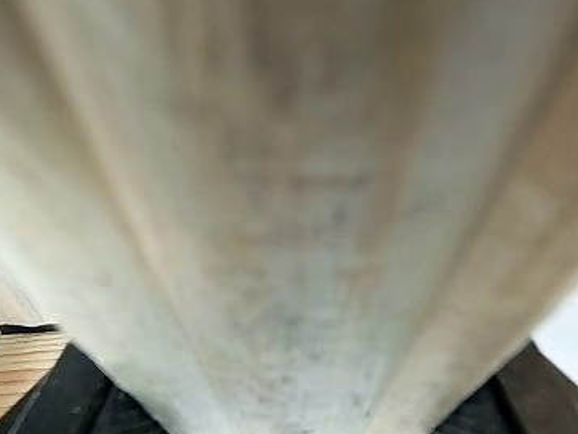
Question: What's nearer the camera in this picture, the point at (141,396) or the point at (188,42)?
[A] the point at (188,42)
[B] the point at (141,396)
Answer: A

Question: Which sits in front relative to the camera, the point at (463,50) or the point at (484,404)?
[A] the point at (463,50)
[B] the point at (484,404)
Answer: A

Question: Can you tell how far the point at (244,247) is from the camera?
[A] 40.3 cm
[B] 19.8 cm
[C] 4.7 cm
[D] 9.7 cm
Answer: C

Question: the camera and the point at (224,265) more than 3 cm apart?
[A] Yes
[B] No
Answer: A

